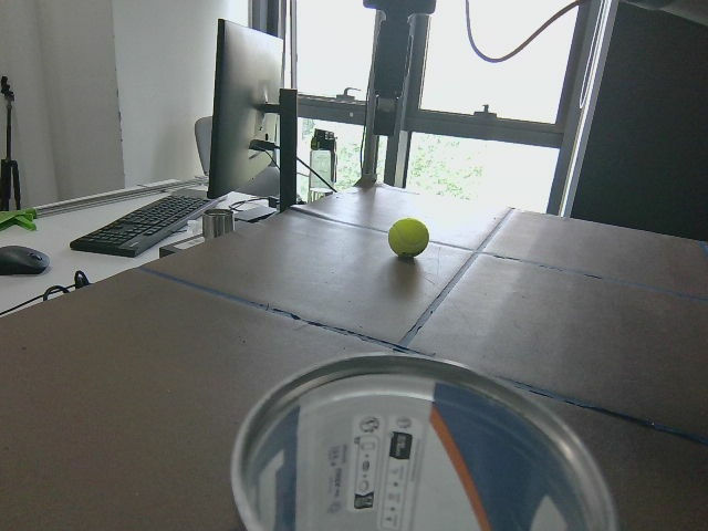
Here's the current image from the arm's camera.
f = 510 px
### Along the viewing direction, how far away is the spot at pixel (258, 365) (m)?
0.520 metres

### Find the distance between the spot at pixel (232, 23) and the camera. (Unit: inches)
36.8 inches

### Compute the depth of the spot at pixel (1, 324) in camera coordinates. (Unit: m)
0.554 metres

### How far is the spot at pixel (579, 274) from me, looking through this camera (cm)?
84.5 centimetres

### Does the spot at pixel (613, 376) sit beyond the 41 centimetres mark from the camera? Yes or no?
Yes

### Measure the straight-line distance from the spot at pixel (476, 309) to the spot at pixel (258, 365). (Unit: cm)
31.2 centimetres

